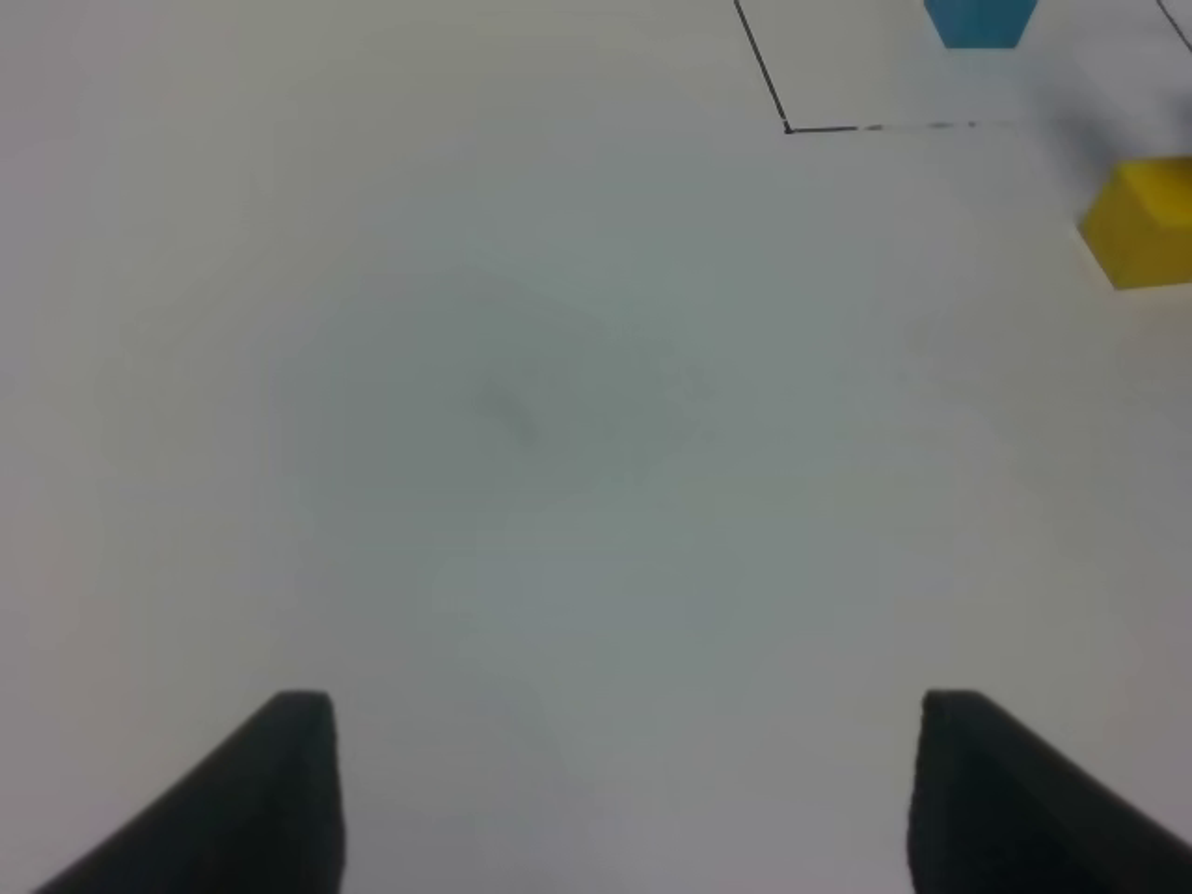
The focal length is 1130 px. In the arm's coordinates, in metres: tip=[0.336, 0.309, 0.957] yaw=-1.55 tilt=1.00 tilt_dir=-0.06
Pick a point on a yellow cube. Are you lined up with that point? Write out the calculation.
Yellow cube: pixel (1140, 222)
Going straight down, the gripper lands: below the picture
Offset right in the picture ≈ 0.243 m
Offset up in the picture ≈ 0.293 m
Picture right, in the arm's axes = (cos(yaw), sin(yaw)) = (cos(-1.55), sin(-1.55)) = (0.021, -1.000)
Picture up, in the arm's axes = (-sin(yaw), cos(yaw)) = (1.000, 0.021)
Move = offset right × picture right + offset up × picture up = 0.243 × (0.021, -1.000) + 0.293 × (1.000, 0.021) = (0.298, -0.237) m
New position = tip + move = (0.336, 0.309) + (0.298, -0.237) = (0.634, 0.072) m
Length of the move = √(0.298² + (-0.237)²) = 0.381 m
Lined up (within 0.02 m)? 0.381 ≥ 0.02, so no
